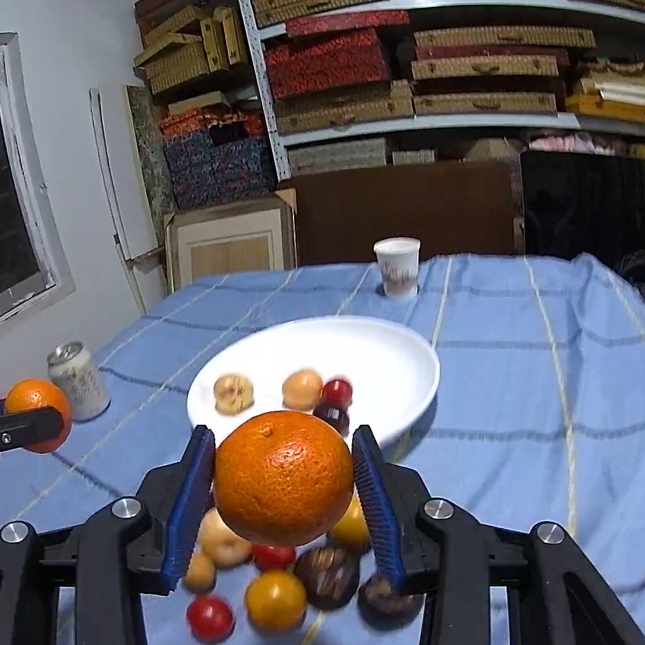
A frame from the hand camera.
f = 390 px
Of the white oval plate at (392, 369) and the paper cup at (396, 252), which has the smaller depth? Out of the white oval plate at (392, 369) and the paper cup at (396, 252), closest to the camera is the white oval plate.
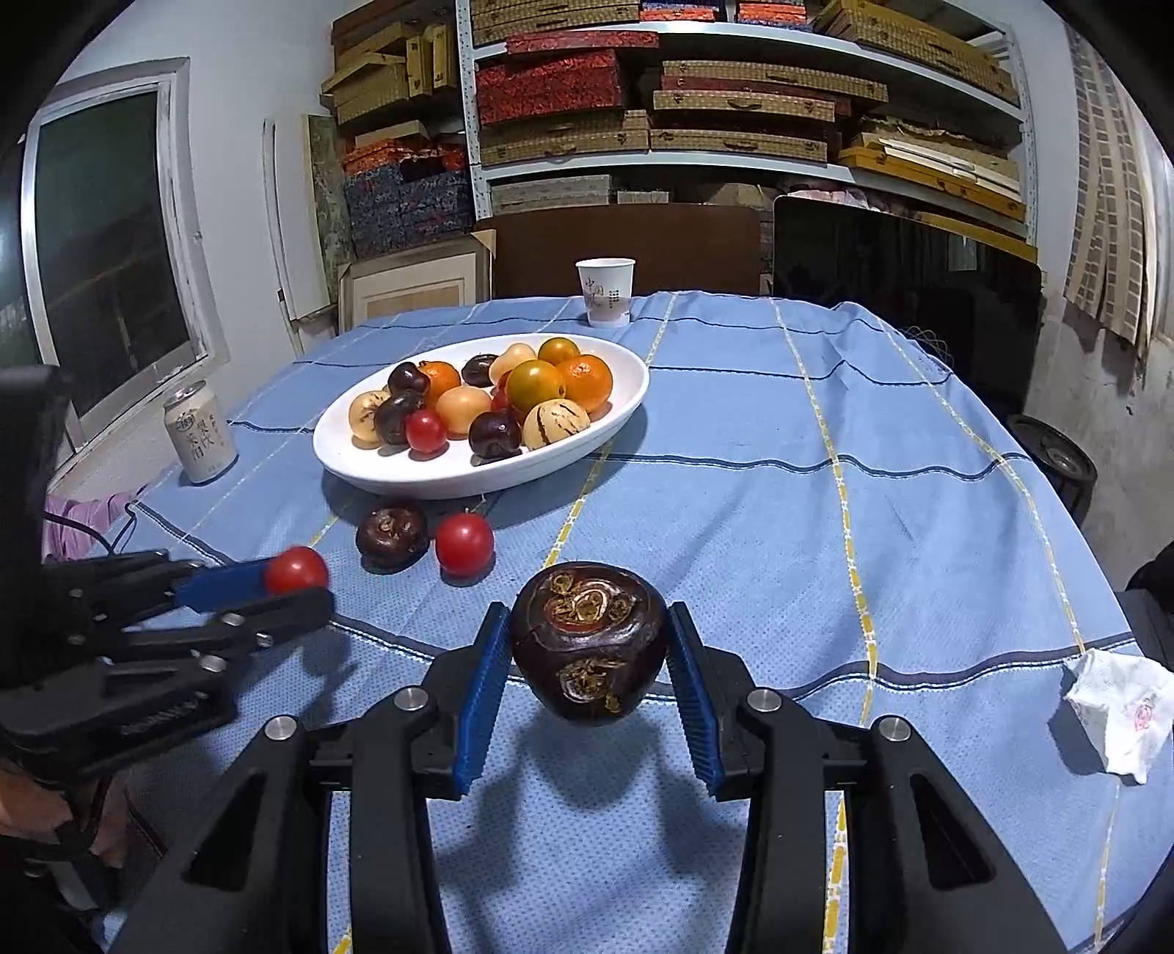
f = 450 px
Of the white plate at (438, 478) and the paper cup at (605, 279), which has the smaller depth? Out of the white plate at (438, 478) and the paper cup at (605, 279), closest to the camera is the white plate.
